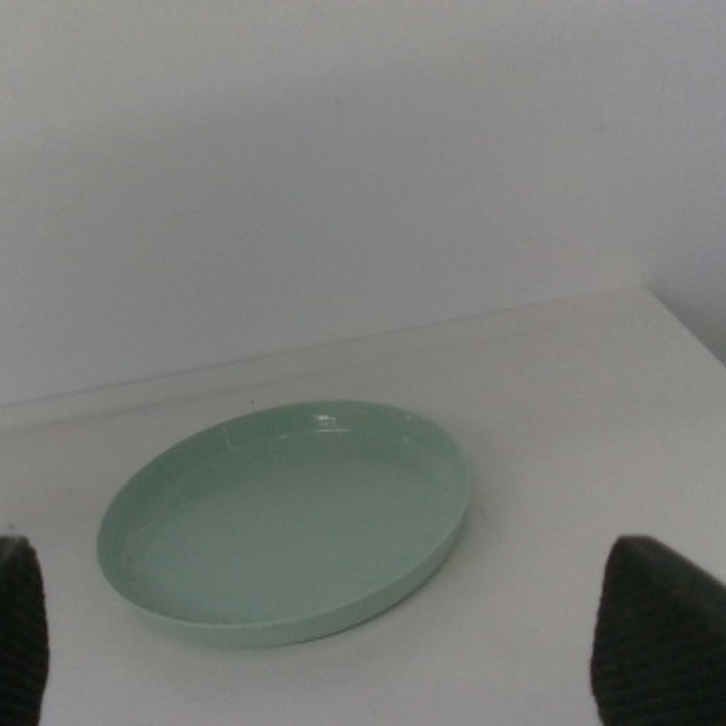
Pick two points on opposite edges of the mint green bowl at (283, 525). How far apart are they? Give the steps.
True span: about 17.9 cm
Edge pixels: (104, 574), (468, 475)
Span in the image = sqrt((468 - 104)^2 + (574 - 475)^2) = 377 px
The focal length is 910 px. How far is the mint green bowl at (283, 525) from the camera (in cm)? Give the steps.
Distance = focal length * true span / span in the image = 910 * 17.9 / 377 = 43.2 cm
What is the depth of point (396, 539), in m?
0.420
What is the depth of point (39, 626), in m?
0.116
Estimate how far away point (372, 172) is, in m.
0.593
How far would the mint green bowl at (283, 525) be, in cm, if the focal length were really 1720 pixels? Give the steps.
Distance = focal length * true span / span in the image = 1720 * 17.9 / 377 = 81.7 cm
